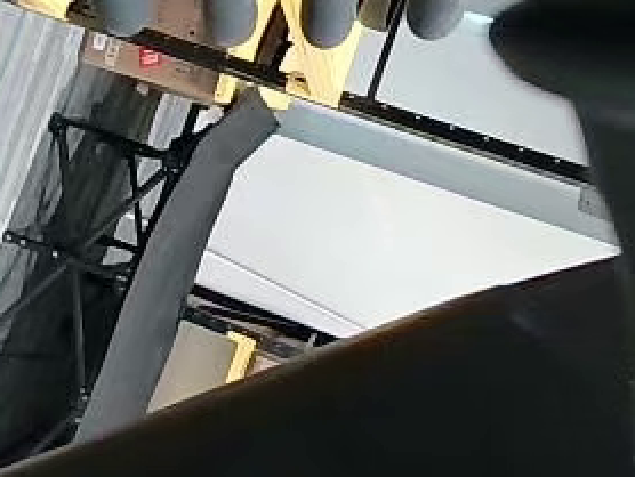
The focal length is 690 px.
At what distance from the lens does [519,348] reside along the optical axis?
5.37 inches

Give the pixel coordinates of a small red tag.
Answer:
(151, 58)

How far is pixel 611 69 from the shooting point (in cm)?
5.5

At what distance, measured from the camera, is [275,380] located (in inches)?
4.68

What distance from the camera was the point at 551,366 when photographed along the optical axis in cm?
13.5

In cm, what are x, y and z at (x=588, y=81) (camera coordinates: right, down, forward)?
(2.2, -1.3, 5.7)

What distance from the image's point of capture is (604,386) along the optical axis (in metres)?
0.13

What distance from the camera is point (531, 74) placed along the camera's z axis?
62 mm

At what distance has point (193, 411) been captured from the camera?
0.11 m

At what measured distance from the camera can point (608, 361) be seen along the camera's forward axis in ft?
0.46

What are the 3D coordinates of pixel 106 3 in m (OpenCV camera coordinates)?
(-0.050, -0.056, 0.155)
